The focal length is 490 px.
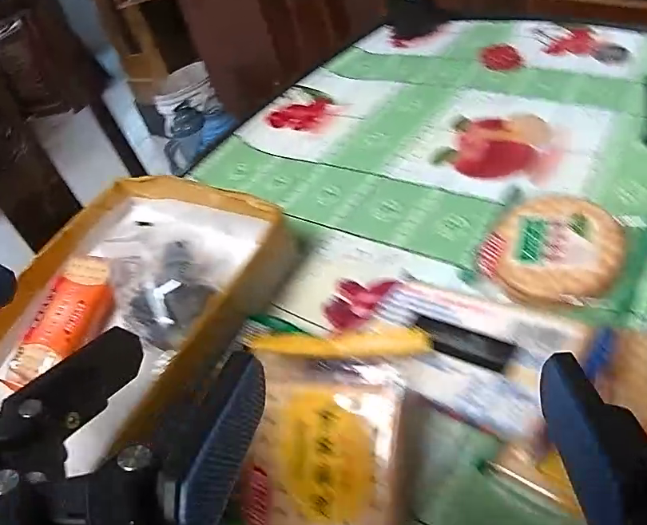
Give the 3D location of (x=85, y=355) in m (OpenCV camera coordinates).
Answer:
(-0.070, 0.028, 0.130)

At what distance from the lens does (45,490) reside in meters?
0.078

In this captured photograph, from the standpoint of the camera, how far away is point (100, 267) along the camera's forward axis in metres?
0.327

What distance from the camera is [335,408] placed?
0.620ft

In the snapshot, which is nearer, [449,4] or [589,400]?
[589,400]

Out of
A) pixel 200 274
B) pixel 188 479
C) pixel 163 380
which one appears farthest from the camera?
pixel 200 274

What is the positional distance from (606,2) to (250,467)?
3.746ft

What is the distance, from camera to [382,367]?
7.76 inches

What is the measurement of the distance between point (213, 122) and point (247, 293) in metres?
1.350

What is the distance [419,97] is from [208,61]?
1389 mm

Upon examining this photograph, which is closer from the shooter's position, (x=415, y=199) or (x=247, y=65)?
(x=415, y=199)

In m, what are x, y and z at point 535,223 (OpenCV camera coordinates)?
(0.114, -0.021, 0.247)

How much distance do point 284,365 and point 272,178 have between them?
21.0 centimetres

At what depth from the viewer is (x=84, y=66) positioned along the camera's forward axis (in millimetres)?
681

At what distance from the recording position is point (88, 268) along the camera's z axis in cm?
33.0

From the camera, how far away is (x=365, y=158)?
367mm

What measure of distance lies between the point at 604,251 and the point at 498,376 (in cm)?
9.8

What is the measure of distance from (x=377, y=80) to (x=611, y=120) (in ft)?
0.750

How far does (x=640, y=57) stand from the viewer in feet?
1.173

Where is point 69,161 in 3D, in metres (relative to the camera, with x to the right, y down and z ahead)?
(-1.524, -0.557, 2.592)

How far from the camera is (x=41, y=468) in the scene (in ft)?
0.310

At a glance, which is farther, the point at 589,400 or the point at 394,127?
the point at 394,127

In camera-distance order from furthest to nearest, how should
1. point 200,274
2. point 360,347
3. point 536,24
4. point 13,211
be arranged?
point 13,211 → point 536,24 → point 200,274 → point 360,347
